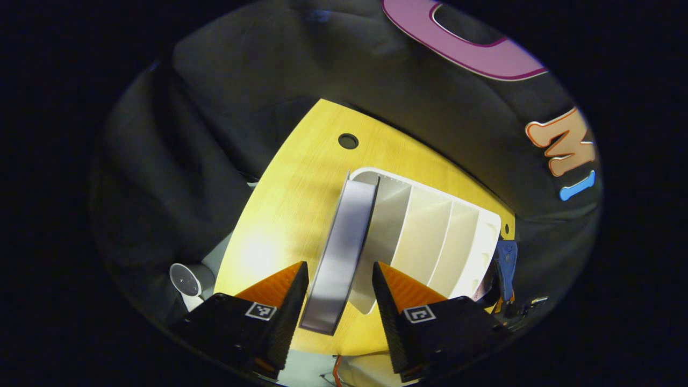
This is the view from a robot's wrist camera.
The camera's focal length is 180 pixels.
<question>Find the depth of the point at (392, 106). I need it in centimetres. Digits only.</question>
<answer>36.7</answer>
<question>The white bookshelf @ (456, 236) and the grey book @ (344, 247): which one is nearer to the camera?</question>
<answer>grey book</answer>
<question>distance camera the point at (298, 272)
I need it in centimetres. Digits only.</question>
<answer>11.9</answer>
<question>50 centimetres: is the point at (296, 159) farther than that from the camera? Yes or no?</question>
<answer>No</answer>
<question>Is the gap between the camera and the point at (282, 163) smaller than 20 centimetres? Yes or no?</question>
<answer>No</answer>
